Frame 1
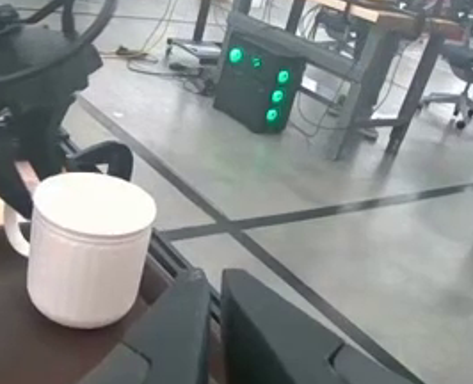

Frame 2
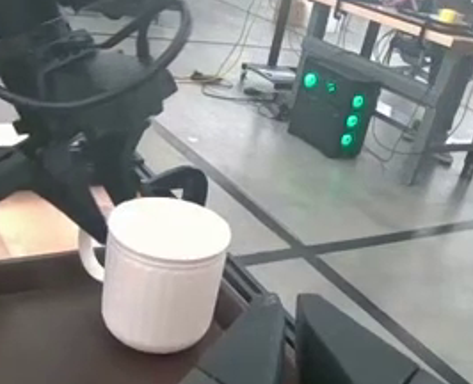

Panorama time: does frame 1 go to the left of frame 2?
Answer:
no
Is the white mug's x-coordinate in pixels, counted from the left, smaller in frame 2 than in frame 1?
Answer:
no
